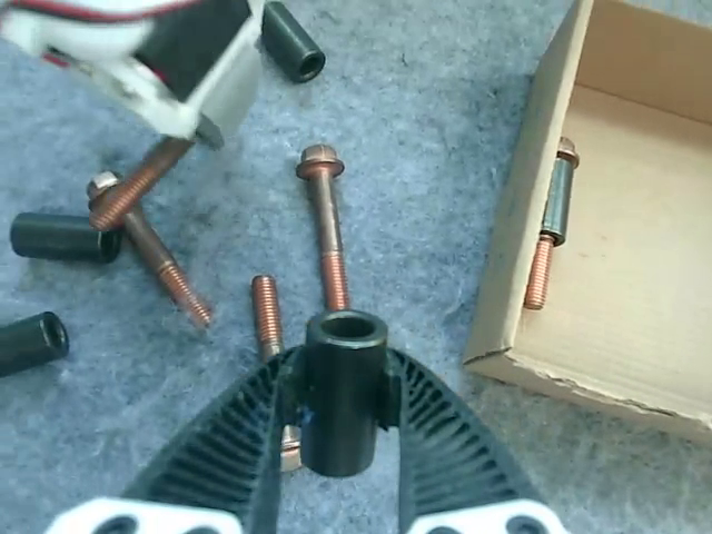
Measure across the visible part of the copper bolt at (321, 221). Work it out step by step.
Physical size ≈ 6.1 cm
Edges: (319, 145), (324, 290)
Size in pixels = √((324 − 319)² + (290 − 145)²) = 145 px
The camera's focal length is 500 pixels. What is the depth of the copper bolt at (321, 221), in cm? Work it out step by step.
Distance from the camera = focal length × physical size ÷ size in pixels = 500 × 6.1 ÷ 145 = 21.0 cm
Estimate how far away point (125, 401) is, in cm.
18.9
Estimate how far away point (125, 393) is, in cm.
18.9
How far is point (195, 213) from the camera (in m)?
0.213
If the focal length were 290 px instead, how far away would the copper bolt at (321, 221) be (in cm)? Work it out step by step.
Distance from the camera = focal length × physical size ÷ size in pixels = 290 × 6.1 ÷ 145 = 12.2 cm
